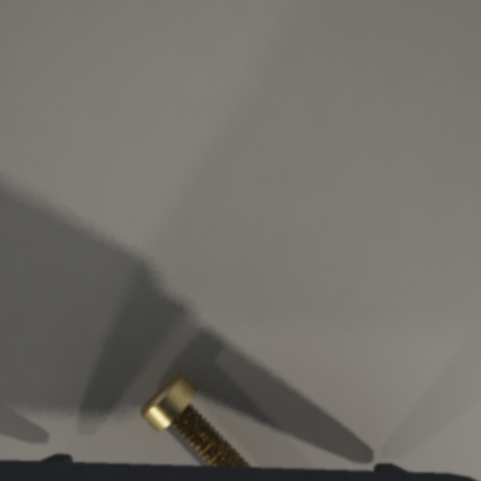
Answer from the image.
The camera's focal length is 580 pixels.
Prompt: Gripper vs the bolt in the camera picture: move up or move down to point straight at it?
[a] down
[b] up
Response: b

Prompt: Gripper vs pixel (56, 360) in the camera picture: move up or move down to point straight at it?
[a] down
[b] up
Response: b

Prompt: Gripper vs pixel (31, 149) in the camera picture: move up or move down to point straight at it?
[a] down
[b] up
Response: b

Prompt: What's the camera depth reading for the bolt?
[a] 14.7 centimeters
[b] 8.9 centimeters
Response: a

